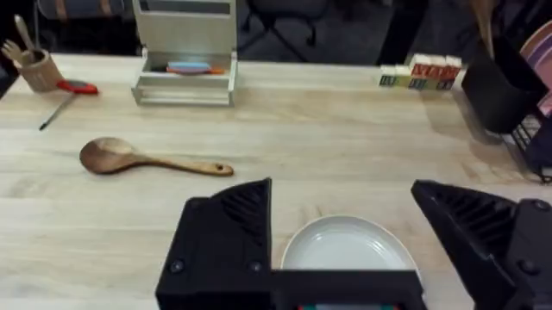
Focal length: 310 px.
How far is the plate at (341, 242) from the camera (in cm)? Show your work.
True size ~ 15.2 cm
Opposite edges: (291, 240), (405, 248)
Size in pixels = sqrt((405 - 291)**2 + (248 - 240)**2) = 114 px
Distance from the camera = focal length * true size / size in pixels = 310 * 15.2 / 114 = 41.3 cm
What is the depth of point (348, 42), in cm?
239.4
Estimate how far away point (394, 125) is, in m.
0.594
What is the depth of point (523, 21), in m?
2.337
